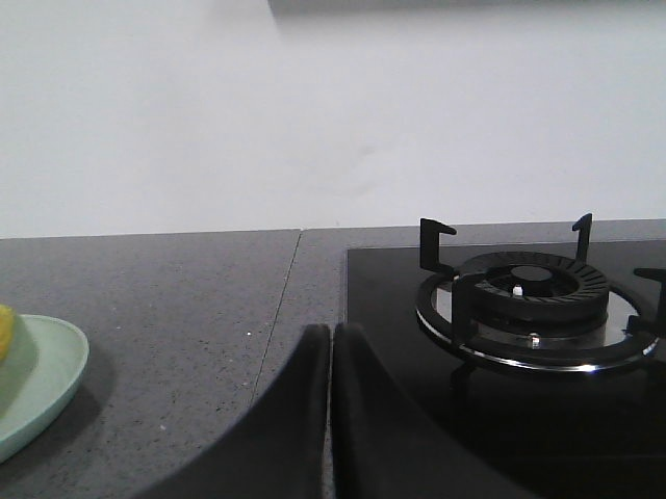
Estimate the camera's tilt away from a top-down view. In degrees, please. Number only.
71
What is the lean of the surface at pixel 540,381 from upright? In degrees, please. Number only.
88
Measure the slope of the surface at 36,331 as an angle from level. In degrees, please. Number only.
32
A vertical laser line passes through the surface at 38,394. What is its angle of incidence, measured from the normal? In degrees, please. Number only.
11
